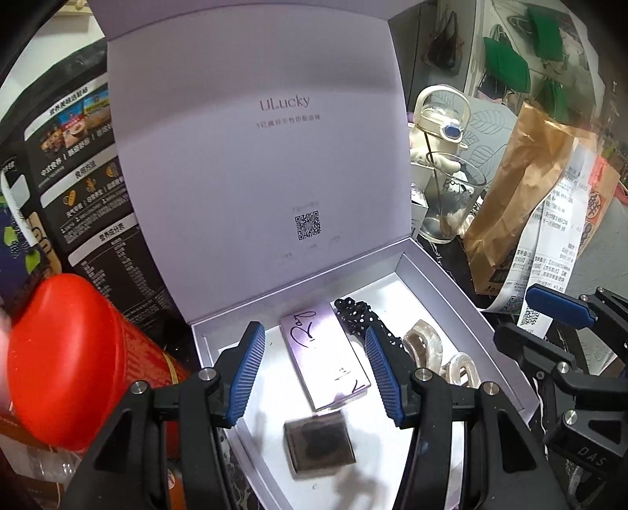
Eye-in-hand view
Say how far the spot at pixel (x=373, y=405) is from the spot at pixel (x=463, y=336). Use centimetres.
The distance is about 11.0 centimetres.

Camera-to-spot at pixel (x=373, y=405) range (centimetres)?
That's 17.8 centimetres.

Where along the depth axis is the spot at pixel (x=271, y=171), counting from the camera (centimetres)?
The depth is 14.6 centimetres.

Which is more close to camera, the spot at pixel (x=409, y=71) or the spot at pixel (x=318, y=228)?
The spot at pixel (x=318, y=228), I think.

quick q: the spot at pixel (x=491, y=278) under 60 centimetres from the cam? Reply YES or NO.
YES.

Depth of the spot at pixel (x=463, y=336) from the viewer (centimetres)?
Estimated at 19.6 centimetres.

